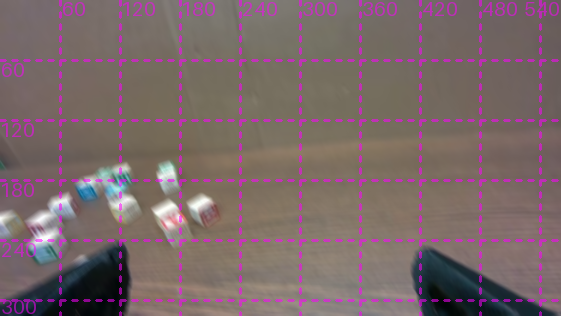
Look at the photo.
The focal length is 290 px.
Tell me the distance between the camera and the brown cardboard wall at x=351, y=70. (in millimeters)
About 551 mm.
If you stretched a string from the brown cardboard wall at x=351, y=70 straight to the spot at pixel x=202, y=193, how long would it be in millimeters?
Roughly 365 mm.
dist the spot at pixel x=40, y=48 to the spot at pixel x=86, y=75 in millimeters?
Around 121 mm, point to point.
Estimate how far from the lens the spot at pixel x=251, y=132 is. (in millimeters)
Maybe 646 mm.
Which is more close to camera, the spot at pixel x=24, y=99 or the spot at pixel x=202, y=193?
the spot at pixel x=202, y=193
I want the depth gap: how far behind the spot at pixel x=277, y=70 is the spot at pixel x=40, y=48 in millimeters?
89 mm farther.
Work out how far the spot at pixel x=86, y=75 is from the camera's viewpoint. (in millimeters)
Maybe 667 mm.
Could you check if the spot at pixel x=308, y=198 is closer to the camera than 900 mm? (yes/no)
Yes
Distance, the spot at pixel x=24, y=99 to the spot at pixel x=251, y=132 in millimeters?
That's roughly 626 mm.
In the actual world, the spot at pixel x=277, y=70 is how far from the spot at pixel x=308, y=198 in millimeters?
~278 mm
